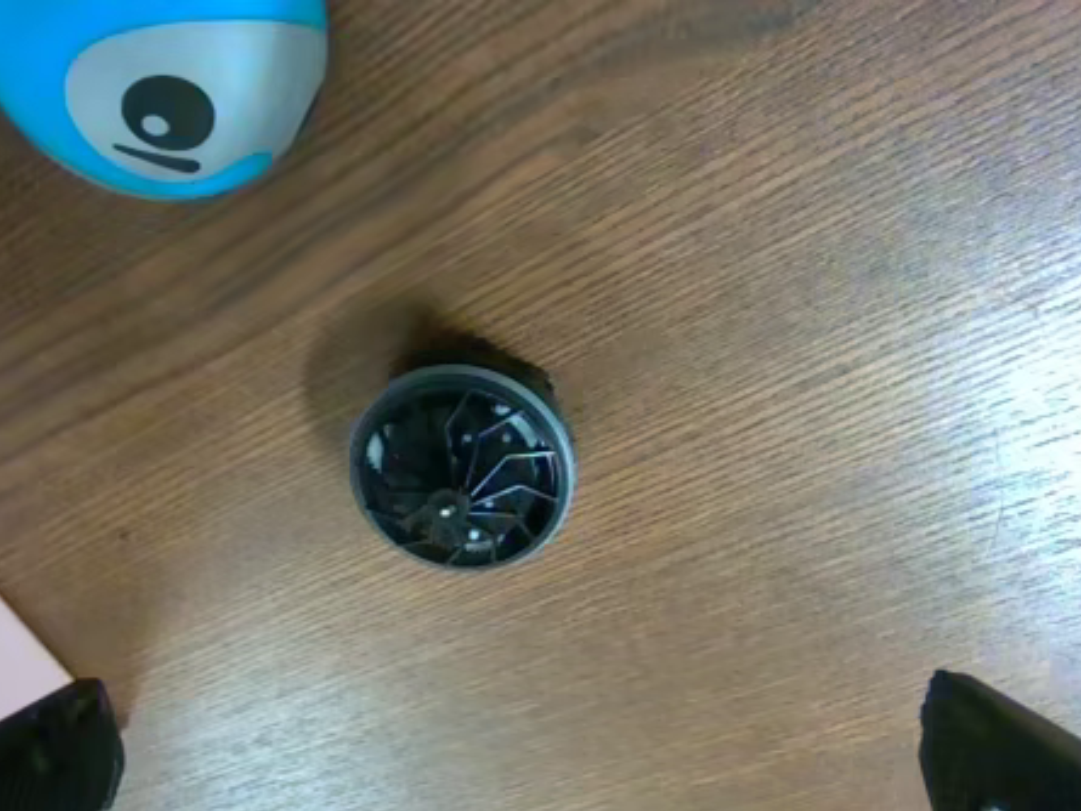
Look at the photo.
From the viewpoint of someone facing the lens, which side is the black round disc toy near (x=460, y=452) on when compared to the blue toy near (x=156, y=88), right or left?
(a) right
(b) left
b
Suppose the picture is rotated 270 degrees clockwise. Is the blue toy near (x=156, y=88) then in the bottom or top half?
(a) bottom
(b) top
a
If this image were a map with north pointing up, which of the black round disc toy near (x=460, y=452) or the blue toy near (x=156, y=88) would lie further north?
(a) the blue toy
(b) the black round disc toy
a
